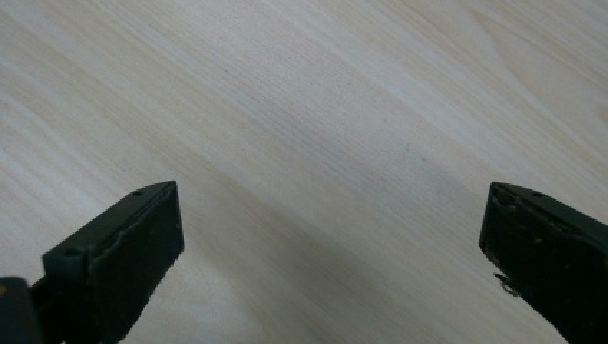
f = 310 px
Can you tell how far the point at column 112, row 152 is from the camera (inches)?
Estimated at 5.5 inches.
How long would a straight line from the point at column 224, row 45 to the point at column 488, row 179 be (inches)?
Close to 5.8 inches.
I'm trying to tell which is farther from the camera, the point at column 79, row 212 or the point at column 557, row 267.
The more distant is the point at column 79, row 212.
So how far away from us is the point at column 488, row 179 in this picture (inches)?
I'd say 6.1 inches.
What's the distance to the point at column 99, row 232 from the camera position (inches)?
I'd estimate 2.4 inches.
depth of the point at column 224, row 45
In inches, please.
Somewhere near 6.0 inches.
